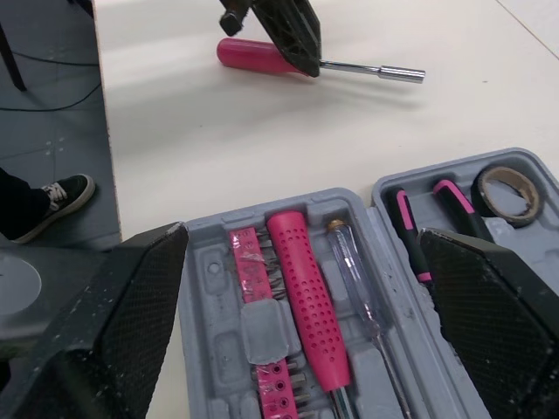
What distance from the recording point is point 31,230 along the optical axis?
953 millimetres

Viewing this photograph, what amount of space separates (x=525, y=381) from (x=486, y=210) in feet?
0.60

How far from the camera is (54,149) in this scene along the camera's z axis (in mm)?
1160

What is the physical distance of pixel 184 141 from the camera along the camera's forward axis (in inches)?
10.48

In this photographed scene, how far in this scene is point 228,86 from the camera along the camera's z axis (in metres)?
0.29

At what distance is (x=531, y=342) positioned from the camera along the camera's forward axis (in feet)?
0.20

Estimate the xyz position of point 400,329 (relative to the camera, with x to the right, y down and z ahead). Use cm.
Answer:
(6.3, 6.2, 18.1)

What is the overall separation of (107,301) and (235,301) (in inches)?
5.79

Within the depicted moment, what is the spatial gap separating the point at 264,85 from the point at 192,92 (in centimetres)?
6.1

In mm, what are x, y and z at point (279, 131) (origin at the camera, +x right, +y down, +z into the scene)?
(-2, -62, 266)

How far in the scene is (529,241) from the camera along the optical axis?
0.21m

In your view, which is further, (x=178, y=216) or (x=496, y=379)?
(x=178, y=216)

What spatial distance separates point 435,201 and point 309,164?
0.09m

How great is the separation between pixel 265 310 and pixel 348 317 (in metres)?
0.05

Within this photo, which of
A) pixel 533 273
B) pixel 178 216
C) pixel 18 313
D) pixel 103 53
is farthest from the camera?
pixel 103 53

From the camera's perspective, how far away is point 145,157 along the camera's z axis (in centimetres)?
26.1

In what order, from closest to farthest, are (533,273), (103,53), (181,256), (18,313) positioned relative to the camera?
(533,273), (181,256), (18,313), (103,53)

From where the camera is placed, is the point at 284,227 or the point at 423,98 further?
the point at 423,98

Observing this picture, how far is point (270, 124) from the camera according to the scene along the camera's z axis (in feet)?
0.88

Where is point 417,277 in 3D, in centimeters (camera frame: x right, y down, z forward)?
(7.9, 3.8, 19.9)

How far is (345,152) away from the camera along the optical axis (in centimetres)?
25.4

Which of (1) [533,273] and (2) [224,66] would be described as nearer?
(1) [533,273]

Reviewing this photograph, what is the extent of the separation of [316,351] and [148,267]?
0.13 m
